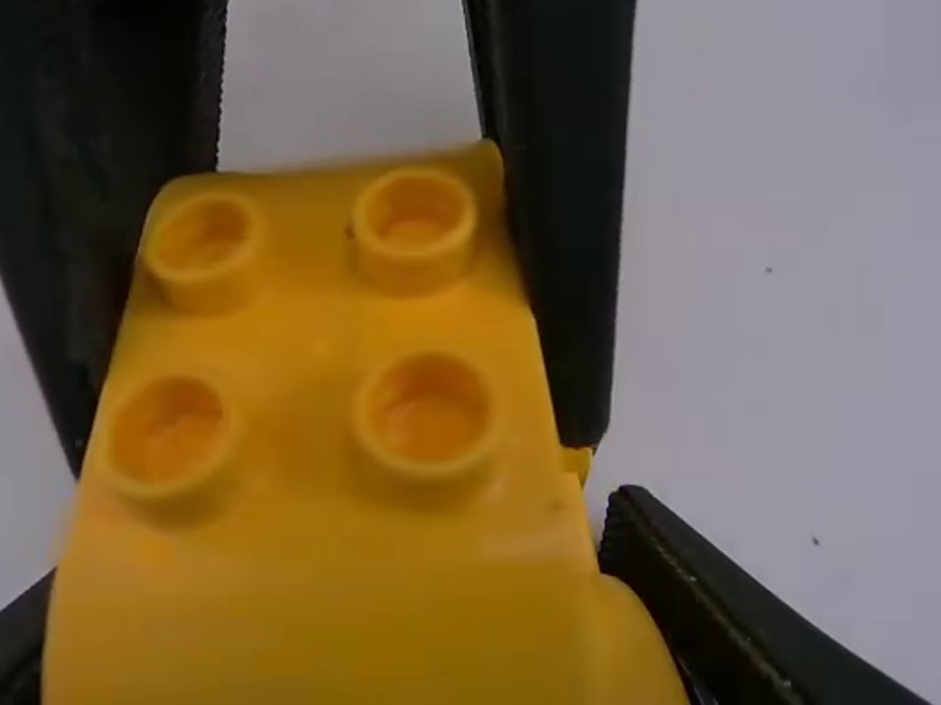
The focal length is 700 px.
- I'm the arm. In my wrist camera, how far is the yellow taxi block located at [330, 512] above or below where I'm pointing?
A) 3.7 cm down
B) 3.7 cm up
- B
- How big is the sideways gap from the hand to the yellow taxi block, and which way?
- 0.4 cm to the left
